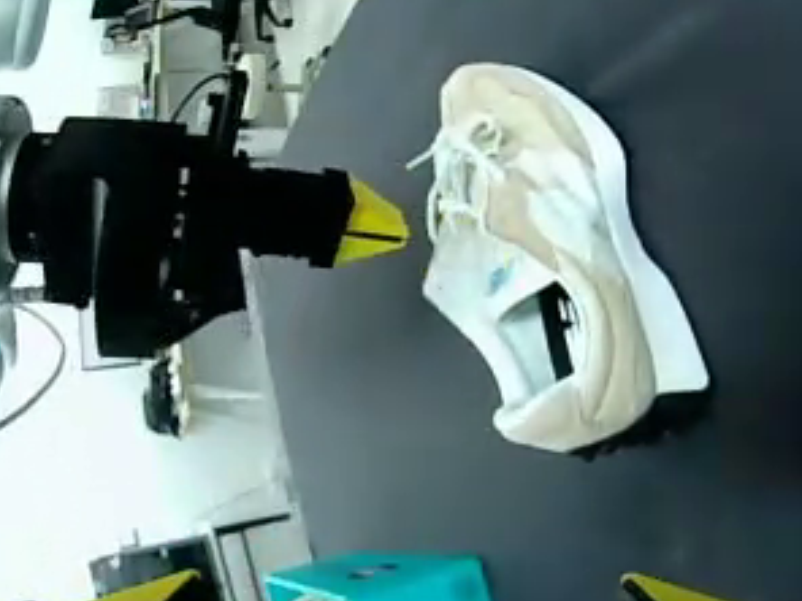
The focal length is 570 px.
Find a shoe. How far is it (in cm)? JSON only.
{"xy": [567, 285], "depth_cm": 28.5}
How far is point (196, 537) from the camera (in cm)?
258.3
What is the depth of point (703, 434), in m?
0.308
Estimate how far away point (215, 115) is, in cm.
22.1
